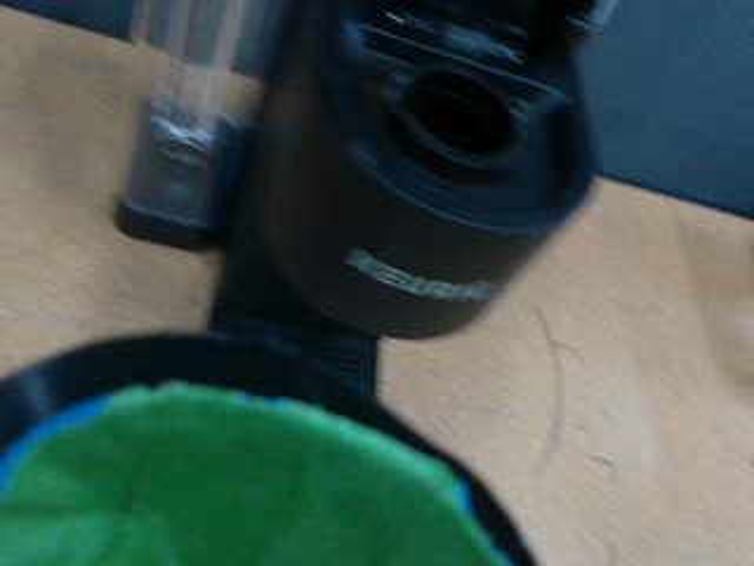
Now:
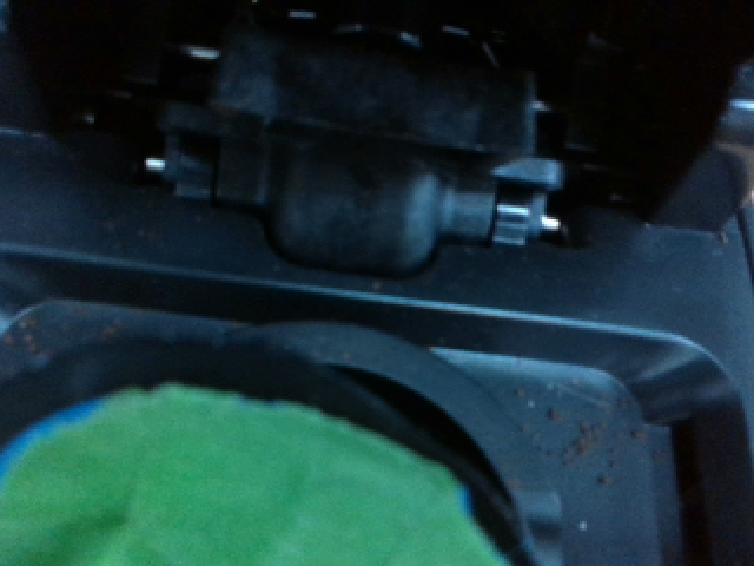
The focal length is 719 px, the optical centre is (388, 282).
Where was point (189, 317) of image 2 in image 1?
[394, 57]
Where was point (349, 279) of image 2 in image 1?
[449, 49]
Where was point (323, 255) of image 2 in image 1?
[441, 41]
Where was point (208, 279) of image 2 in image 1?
[409, 40]
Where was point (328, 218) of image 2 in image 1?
[444, 28]
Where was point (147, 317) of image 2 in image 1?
[382, 54]
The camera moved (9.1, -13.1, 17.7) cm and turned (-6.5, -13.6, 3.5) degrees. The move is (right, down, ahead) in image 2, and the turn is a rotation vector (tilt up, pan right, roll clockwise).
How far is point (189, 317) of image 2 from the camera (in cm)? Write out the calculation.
Match in image 1: (394, 57)
Lens distortion: small
Corrected for the turn = (394, 57) rotated by (6.5, 13.6, -3.5) degrees = (555, -50)
Parallax in y = -50 - 317 = -367 px
Pixels from centre = -50 - 282 = -332 px
Depth = (focal length · move down - pixels from centre · move ahead) / parallax = (719 · (-13.1) - (-332) · 17.7) / (-367) = (-9418.9 - (-5876.4)) / (-367) = -3542.5 / (-367) = 9.7 cm
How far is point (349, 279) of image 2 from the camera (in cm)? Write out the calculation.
Match in image 1: (449, 49)
Lens distortion: small
Corrected for the turn = (449, 49) rotated by (6.5, 13.6, -3.5) degrees = (616, -69)
Parallax in y = -69 - 279 = -348 px
Pixels from centre = -69 - 282 = -351 px
Depth = (focal length · move down - pixels from centre · move ahead) / parallax = (719 · (-13.1) - (-351) · 17.7) / (-348) = (-9418.9 - (-6212.7)) / (-348) = -3206.2 / (-348) = 9.2 cm
